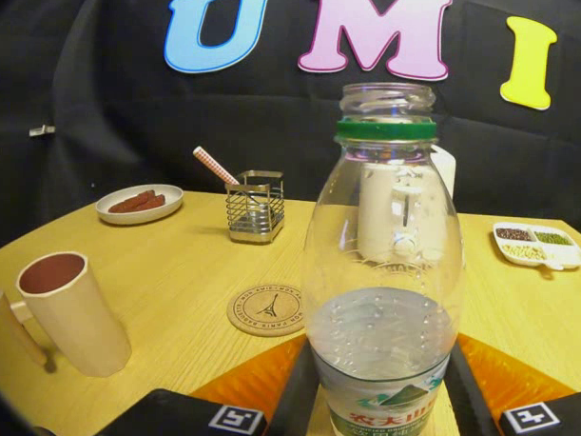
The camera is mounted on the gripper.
- true distance point (500,282) to point (338,386): 33 centimeters
- camera-to-point (418,330) distance: 9 centimeters
- front-most of point (328,33), point (165,369): Point (165,369)
- distance to point (492,160) minus distance to point (338,386): 51 centimeters
- camera depth of point (469,239): 46 centimeters
- point (500,282) camera distance: 33 centimeters
